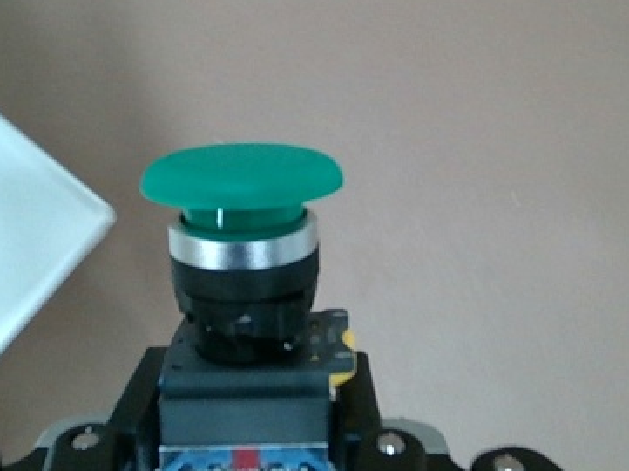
Q1. How long would the green cap be if I held it up to a ruler?
A1. 36 millimeters

Q2. the depth at the green cap?
A2. 123 millimeters

